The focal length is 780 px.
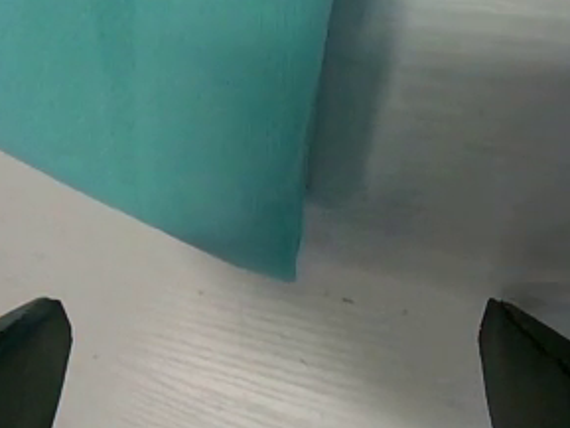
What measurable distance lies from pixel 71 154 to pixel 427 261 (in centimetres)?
8.6

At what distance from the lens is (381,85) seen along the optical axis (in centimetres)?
13.6

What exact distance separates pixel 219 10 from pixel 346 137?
0.107ft

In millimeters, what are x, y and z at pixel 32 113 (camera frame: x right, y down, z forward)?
(-58, -23, 180)

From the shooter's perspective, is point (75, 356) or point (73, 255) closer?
point (73, 255)

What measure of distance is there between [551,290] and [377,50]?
5.4 centimetres

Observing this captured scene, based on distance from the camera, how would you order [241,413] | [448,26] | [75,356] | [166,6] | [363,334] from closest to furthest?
[448,26], [166,6], [363,334], [241,413], [75,356]

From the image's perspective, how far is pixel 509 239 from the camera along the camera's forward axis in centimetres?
13.9

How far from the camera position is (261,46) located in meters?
0.138

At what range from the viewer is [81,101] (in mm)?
170

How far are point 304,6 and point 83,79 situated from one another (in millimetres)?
59

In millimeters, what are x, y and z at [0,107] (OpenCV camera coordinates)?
(-67, -25, 185)

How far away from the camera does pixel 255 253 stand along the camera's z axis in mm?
169

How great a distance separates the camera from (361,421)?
191mm

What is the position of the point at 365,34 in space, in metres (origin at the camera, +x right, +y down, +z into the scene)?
(0.014, -0.031, 0.132)

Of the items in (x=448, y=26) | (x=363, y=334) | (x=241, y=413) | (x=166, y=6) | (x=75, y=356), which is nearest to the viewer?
(x=448, y=26)

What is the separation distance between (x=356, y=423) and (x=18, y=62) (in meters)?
0.117

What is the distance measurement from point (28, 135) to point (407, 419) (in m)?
0.112

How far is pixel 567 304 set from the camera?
14.0 centimetres

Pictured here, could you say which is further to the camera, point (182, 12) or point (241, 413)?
point (241, 413)

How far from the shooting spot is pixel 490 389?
0.140 metres

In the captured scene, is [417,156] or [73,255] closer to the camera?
[417,156]

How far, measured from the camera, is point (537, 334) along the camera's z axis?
0.119 meters
